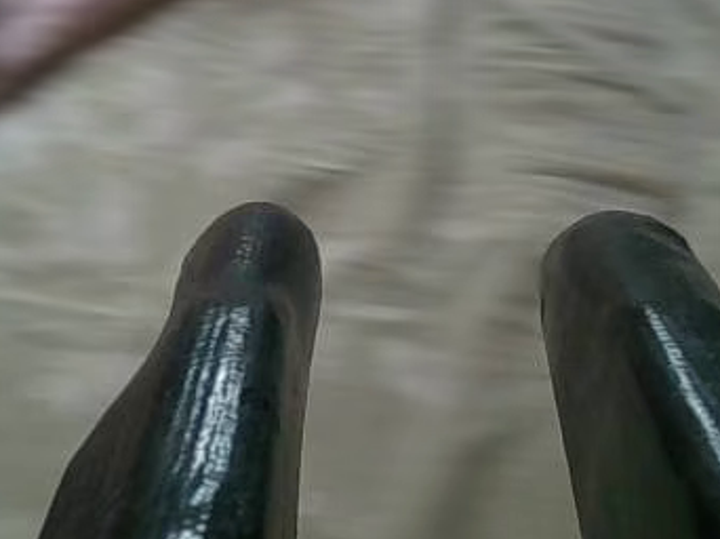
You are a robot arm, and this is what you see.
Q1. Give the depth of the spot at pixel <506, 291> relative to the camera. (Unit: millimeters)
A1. approximately 463 mm

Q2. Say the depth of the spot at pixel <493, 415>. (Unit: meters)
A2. approximately 0.421 m

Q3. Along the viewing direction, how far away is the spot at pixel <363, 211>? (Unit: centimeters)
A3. approximately 49.3 cm

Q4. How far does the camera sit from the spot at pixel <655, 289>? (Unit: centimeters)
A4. approximately 7.9 cm

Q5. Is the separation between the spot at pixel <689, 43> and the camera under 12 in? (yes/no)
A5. no

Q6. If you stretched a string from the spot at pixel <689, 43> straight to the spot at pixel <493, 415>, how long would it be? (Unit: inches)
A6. approximately 13.0 in

